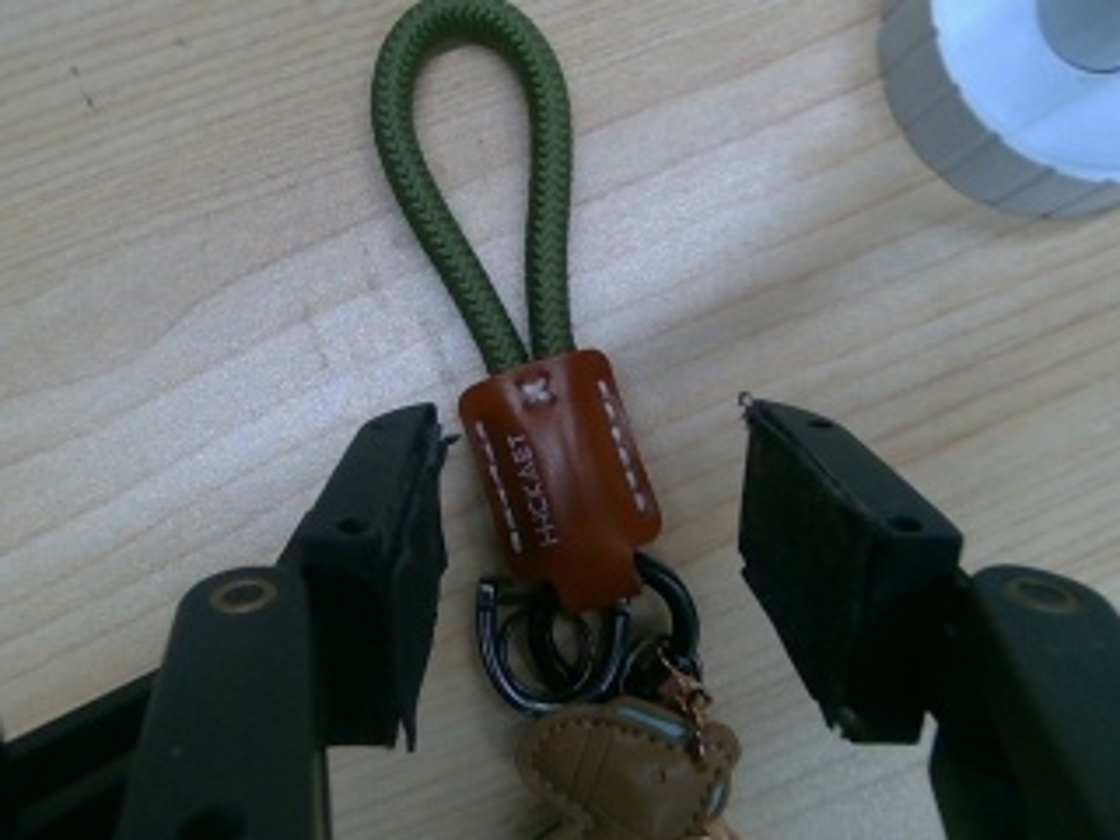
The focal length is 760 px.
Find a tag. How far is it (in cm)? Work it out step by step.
Pixel: (568, 491)
Endpoints: (526, 365), (606, 604)
Apparent span = √((606 - 526)² + (604 - 365)²) = 252 px
True span ≈ 3.9 cm
Depth = focal length × true span / apparent span = 760 × 3.9 / 252 = 11.8 cm
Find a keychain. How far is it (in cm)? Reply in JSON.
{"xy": [631, 757], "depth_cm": 11.7}
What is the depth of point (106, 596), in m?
0.127
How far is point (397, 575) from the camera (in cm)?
7.4
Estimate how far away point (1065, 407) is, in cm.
13.1
